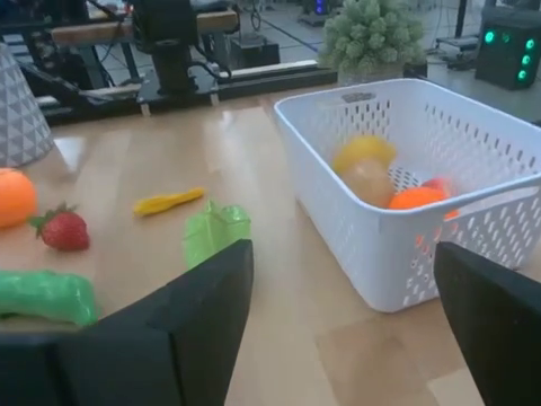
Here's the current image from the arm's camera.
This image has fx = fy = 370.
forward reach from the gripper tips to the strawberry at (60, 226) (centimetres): 16.9
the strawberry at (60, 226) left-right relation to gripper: left
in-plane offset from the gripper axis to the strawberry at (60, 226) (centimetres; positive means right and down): (-21.3, 6.5)
